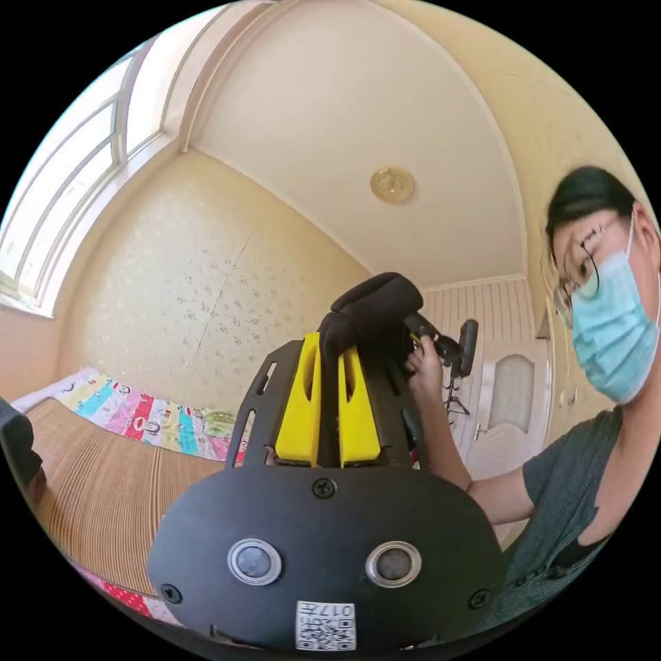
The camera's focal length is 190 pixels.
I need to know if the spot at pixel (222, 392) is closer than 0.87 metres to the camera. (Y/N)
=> N.
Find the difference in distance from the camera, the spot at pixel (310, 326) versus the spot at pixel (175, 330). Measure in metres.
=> 1.01
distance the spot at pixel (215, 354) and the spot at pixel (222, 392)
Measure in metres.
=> 0.40
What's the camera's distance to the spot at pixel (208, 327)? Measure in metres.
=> 1.77
